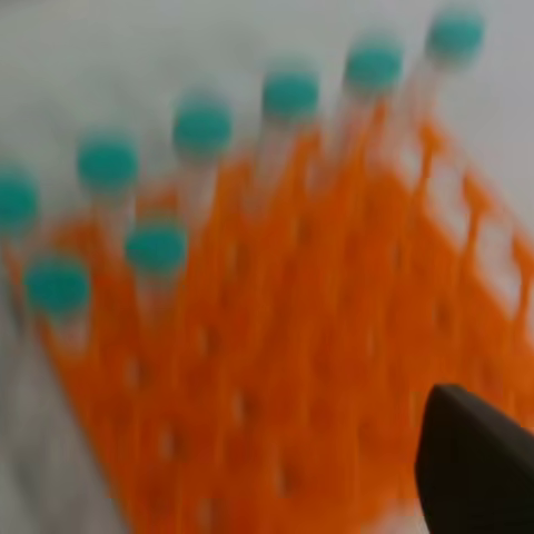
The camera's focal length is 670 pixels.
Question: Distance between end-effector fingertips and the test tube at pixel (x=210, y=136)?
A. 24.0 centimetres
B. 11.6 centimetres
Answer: A

